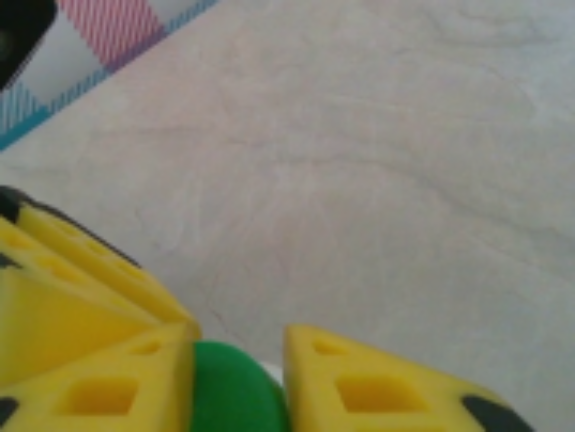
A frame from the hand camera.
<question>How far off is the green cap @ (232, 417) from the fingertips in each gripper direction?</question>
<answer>1 mm to the left / 4 mm down / 12 mm back</answer>
